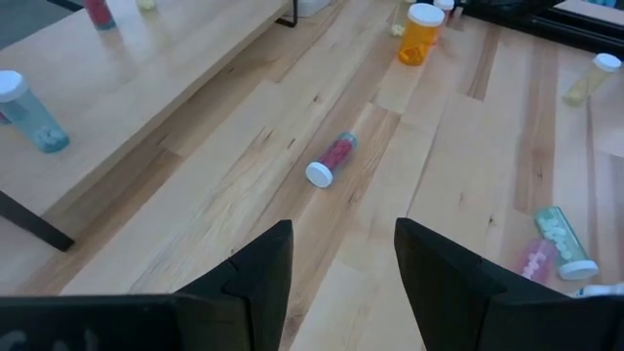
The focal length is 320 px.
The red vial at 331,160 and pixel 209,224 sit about 12.8 centimetres from each other.
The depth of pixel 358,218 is 29.6 centimetres.
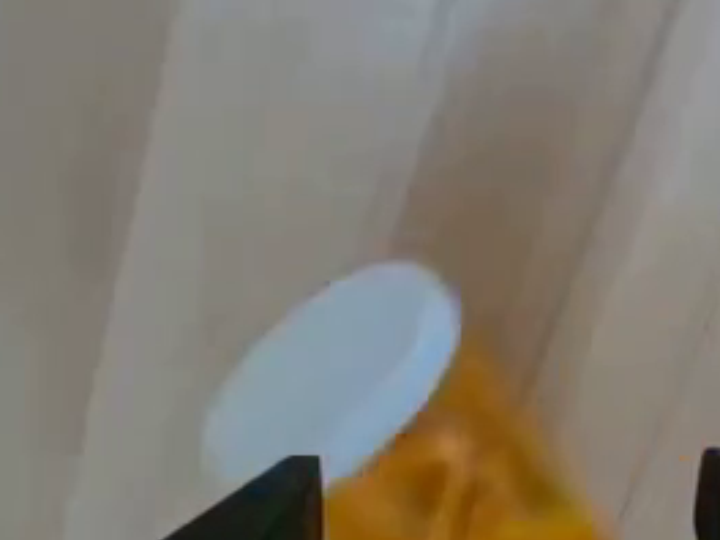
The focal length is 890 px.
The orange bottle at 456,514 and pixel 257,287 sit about 5.2 centimetres from each other.
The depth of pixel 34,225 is 14.6 centimetres.
